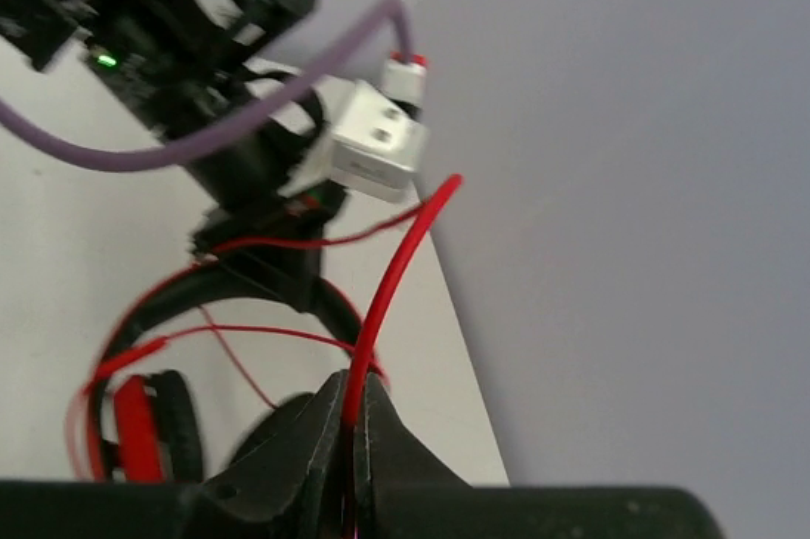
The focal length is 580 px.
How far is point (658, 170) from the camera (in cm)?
55.0
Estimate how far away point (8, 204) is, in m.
0.548
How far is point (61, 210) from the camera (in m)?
0.572
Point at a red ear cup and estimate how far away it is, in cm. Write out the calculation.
Position in the image: (139, 454)
Opposite edges: (118, 433), (156, 427)
Apparent span = √((156 − 118)² + (433 − 427)²) = 38 px
Actual span ≈ 2.0 cm
Distance from the camera = focal length × actual span / apparent span = 580 × 2.0 / 38 = 30.5 cm
